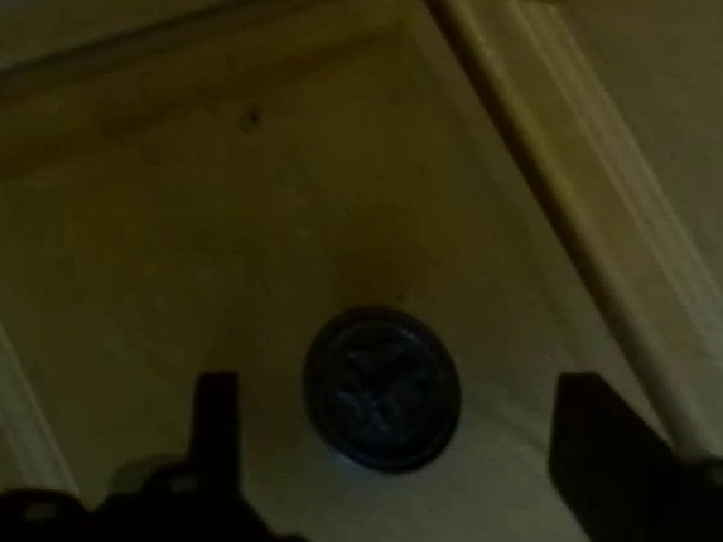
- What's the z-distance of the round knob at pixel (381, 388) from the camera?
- I'd say 0.165 meters.
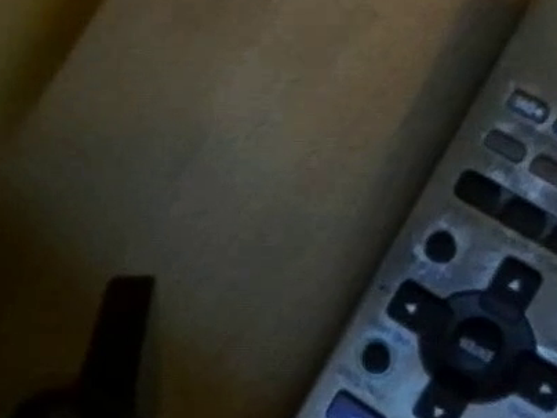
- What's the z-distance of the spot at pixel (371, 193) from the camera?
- I'd say 0.234 meters.
